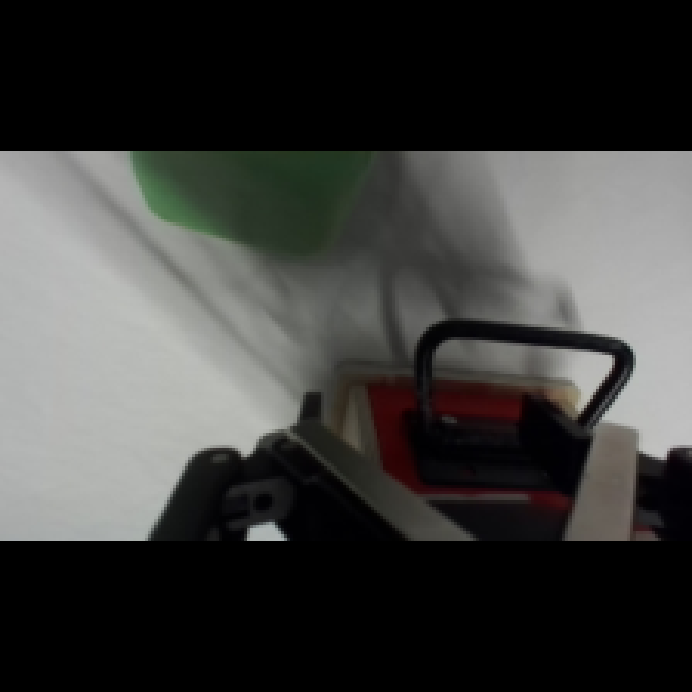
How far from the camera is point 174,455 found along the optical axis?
24.4 cm

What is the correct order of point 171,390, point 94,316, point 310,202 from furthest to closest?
point 171,390 → point 94,316 → point 310,202

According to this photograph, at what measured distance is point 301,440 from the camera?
0.103m

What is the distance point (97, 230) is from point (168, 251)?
0.100 feet

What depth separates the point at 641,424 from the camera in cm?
26.0

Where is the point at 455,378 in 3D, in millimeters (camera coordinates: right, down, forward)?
(64, 16, 221)

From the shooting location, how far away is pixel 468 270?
19.2cm

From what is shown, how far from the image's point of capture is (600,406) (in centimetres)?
17.9

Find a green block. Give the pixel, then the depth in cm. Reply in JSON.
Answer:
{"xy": [254, 193], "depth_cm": 13.2}

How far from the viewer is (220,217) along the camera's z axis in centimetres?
14.8

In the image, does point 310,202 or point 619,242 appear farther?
point 619,242

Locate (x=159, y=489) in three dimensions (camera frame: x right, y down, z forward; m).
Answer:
(-0.131, 0.097, 0.259)

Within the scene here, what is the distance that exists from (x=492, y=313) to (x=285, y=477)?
0.500ft

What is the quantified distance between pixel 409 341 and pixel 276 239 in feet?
0.312

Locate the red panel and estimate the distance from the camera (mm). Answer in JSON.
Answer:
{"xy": [464, 406], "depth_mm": 211}

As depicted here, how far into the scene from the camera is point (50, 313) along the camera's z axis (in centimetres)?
18.7

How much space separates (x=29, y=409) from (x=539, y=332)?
10.80 inches

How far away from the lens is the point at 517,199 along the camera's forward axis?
17.4 cm

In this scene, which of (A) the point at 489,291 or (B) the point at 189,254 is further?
(A) the point at 489,291

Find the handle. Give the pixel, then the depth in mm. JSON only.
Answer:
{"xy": [526, 359], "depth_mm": 225}
